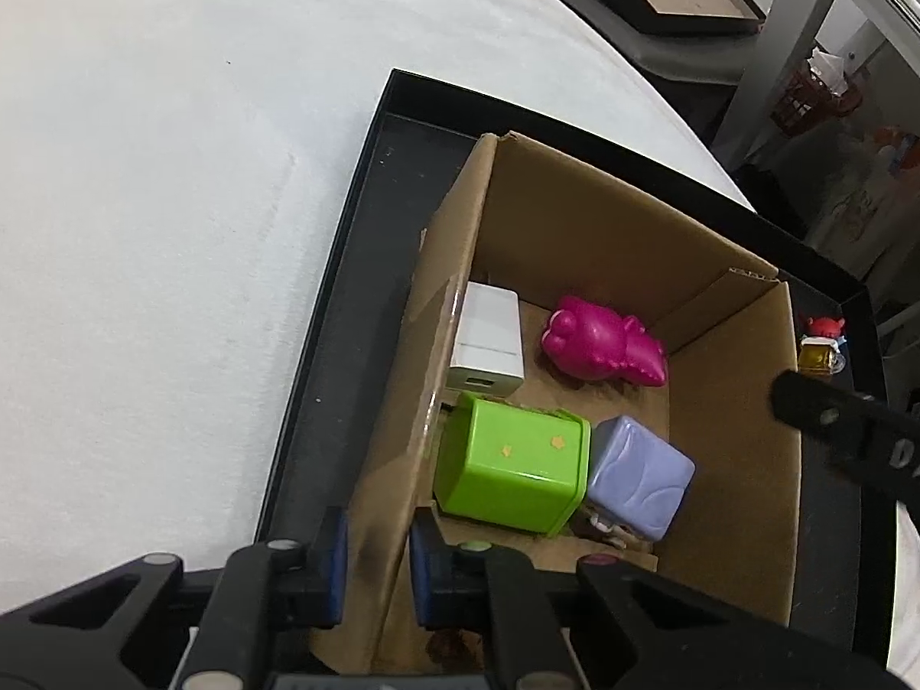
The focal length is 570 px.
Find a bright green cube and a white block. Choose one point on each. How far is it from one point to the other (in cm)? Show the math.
Bright green cube: pixel (511, 467), depth ≈ 19.5 cm
White block: pixel (486, 362), depth ≈ 22.8 cm
Gap in the image plane ≈ 3.8 cm
Depth gap = 22.8 - 19.5 = 3.3 cm
Total distance = √(gap in the image plane² + depth gap²) = √(3.8² + 3.3²) = 5.0 cm
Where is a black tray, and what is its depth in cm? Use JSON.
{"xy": [426, 125], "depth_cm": 31.1}
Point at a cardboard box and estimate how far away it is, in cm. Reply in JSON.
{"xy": [532, 221], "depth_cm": 22.2}
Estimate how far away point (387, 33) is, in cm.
34.4
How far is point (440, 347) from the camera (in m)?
0.15
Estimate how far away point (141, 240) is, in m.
0.25
